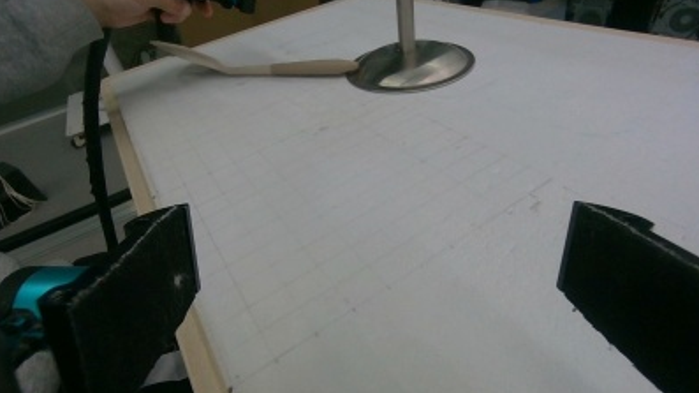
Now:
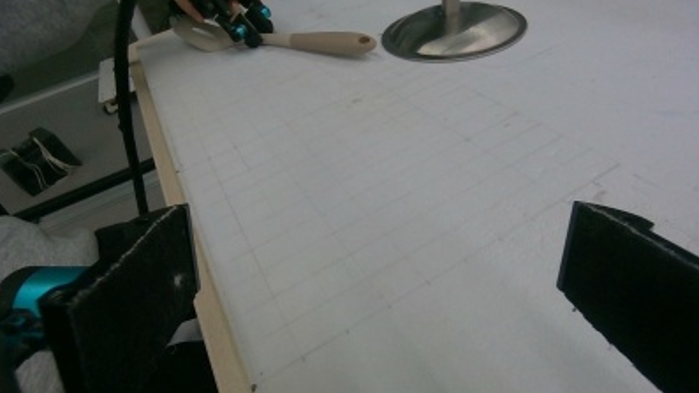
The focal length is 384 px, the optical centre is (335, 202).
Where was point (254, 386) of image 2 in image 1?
[230, 389]
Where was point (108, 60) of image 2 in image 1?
[77, 94]
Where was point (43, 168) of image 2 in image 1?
[4, 204]
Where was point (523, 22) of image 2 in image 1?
[471, 57]
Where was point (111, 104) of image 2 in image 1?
[80, 138]
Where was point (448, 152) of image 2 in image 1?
[406, 172]
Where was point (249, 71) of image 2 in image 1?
[222, 103]
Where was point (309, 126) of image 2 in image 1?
[279, 152]
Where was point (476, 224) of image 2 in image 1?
[431, 235]
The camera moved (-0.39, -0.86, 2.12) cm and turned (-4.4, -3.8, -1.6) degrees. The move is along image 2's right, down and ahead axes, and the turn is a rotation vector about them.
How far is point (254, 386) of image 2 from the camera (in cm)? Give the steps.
In image 1: (230, 389)
Lens distortion: small
Corrected for the turn = (230, 389) rotated by (4.4, 3.8, 1.6) degrees = (255, 349)
Parallax in y = 349 - 386 = -37 px
Pixels from centre = 349 - 202 = 147 px
Depth = (focal length * move down - pixels from centre * move ahead) / parallax = (384 * (-0.86) - 147 * 2.12) / (-37) = (-330.24 - 311.64) / (-37) = -641.88 / (-37) = 17.3 cm
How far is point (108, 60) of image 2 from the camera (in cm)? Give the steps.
In image 1: (77, 94)
Lens distortion: small
Corrected for the turn = (77, 94) rotated by (4.4, 3.8, 1.6) degrees = (110, 60)
Parallax in x = 110 - 108 = 2 px, too small to triangulate
Estimated depth ~ 251.1 cm
